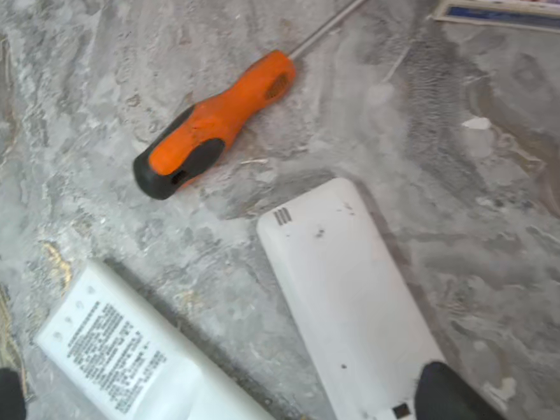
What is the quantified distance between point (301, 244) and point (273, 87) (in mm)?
78

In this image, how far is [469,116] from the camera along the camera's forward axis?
23.8cm

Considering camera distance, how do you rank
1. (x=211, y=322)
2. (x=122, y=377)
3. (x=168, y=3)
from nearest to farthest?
(x=122, y=377) < (x=211, y=322) < (x=168, y=3)

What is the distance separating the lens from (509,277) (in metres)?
0.228

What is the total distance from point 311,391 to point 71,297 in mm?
127

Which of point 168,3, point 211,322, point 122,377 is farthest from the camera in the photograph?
point 168,3

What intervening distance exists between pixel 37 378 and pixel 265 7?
23.4cm

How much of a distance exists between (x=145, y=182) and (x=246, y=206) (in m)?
0.056

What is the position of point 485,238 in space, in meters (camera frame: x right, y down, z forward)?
(0.098, 0.011, 0.231)

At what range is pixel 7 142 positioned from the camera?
240 mm

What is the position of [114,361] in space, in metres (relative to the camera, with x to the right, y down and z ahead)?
(-0.081, 0.068, 0.207)

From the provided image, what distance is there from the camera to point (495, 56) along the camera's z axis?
0.241m

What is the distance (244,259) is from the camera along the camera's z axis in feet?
0.757

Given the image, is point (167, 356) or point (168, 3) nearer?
point (167, 356)

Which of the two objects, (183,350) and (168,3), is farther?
(168,3)

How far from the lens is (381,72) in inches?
9.50

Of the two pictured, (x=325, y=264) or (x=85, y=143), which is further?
(x=85, y=143)

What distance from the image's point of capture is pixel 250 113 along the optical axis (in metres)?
0.225

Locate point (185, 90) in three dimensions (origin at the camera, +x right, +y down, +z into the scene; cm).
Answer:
(-5.7, -6.7, 24.2)

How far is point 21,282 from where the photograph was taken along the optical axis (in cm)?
23.1

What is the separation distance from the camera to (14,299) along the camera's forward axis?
9.04 inches

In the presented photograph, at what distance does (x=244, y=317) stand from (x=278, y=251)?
3.9cm

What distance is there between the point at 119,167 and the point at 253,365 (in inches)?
4.86
